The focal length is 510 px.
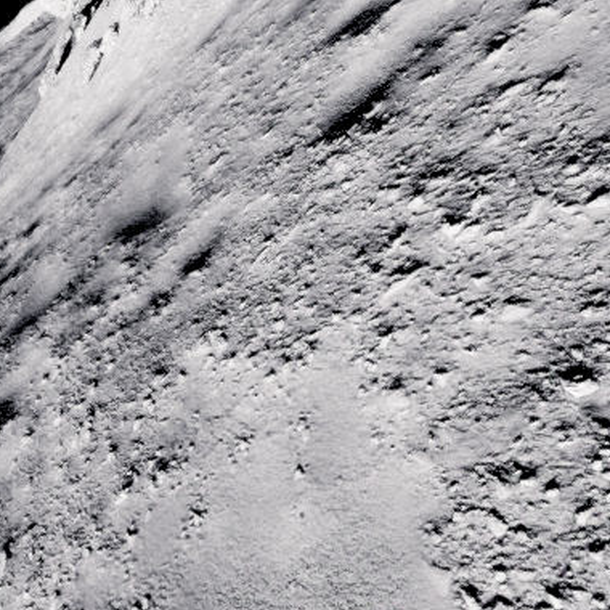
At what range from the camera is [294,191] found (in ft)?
10.4

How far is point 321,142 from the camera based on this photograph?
3.26m

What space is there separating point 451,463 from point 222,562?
3.37 ft

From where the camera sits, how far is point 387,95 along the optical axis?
9.95 feet

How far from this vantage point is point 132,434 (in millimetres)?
2897

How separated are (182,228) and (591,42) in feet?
9.27

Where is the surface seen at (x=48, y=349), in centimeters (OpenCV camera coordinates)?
(-214, 39, 441)

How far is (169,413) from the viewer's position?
278cm

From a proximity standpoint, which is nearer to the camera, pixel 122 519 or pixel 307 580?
pixel 307 580

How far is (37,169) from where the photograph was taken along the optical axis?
424 inches

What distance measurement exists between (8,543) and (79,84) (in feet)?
34.3

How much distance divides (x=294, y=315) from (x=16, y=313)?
166 inches

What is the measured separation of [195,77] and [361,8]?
261 cm

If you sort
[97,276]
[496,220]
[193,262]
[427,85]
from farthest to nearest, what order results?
[97,276] > [193,262] > [427,85] > [496,220]

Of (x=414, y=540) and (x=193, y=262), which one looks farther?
(x=193, y=262)

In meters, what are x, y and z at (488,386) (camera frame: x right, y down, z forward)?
(0.60, 0.27, 1.64)

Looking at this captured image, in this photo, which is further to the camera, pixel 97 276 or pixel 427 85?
pixel 97 276

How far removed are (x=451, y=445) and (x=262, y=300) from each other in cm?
143

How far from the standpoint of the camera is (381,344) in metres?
2.04

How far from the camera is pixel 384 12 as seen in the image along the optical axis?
3624 millimetres

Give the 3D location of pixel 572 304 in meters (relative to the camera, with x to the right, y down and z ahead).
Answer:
(0.85, 0.00, 1.60)

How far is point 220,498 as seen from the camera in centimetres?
217

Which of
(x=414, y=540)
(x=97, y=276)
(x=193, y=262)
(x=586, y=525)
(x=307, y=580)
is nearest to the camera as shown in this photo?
(x=586, y=525)
